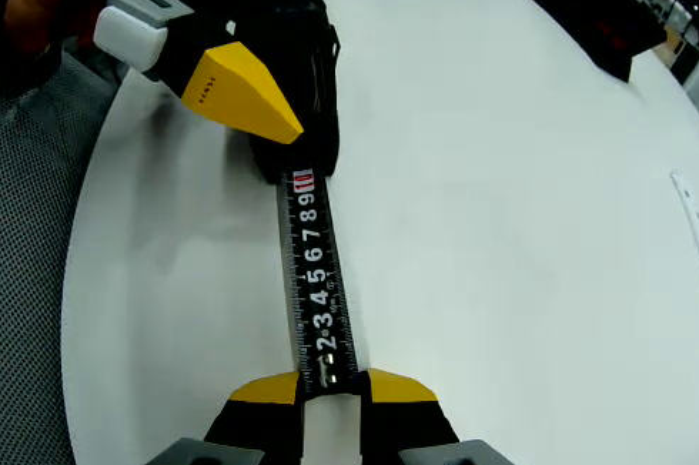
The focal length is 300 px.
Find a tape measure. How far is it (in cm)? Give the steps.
Location: (318, 311)
Endpoints: (288, 286), (341, 277)
Apparent size = √((341 − 288)² + (286 − 277)²) = 54 px
Actual size ≈ 2.2 cm
Depth = focal length × actual size ÷ apparent size = 300 × 2.2 ÷ 54 = 12.2 cm
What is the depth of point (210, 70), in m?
0.095
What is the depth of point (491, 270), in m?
0.143
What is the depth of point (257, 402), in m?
0.077
